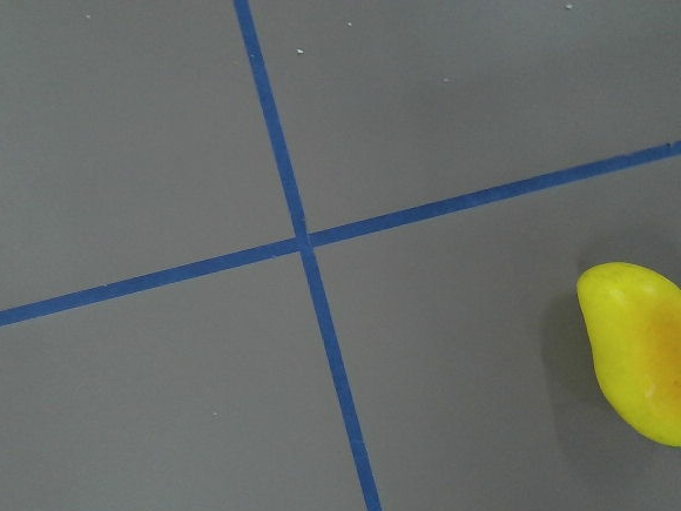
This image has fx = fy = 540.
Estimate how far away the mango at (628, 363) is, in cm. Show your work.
True size ≈ 10.7 cm
Edge pixels: (628, 263), (628, 424)
Size in pixels = 424 - 263 = 161 px
Depth = focal length * true size / size in pixels = 540 * 10.7 / 161 = 35.9 cm
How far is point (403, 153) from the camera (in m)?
0.391
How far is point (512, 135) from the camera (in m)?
0.393
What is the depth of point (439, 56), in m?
0.393
